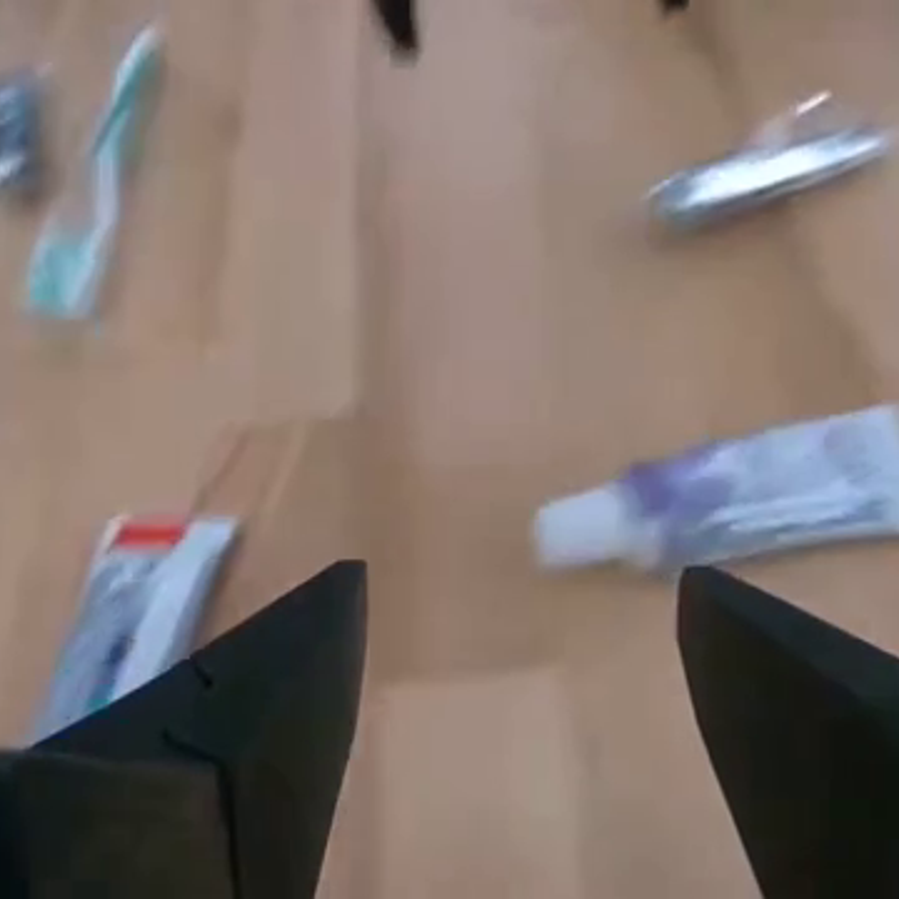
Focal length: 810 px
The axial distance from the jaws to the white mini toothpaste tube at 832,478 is 0.081 meters.
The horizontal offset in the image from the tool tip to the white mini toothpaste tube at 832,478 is 0.077 meters to the right.
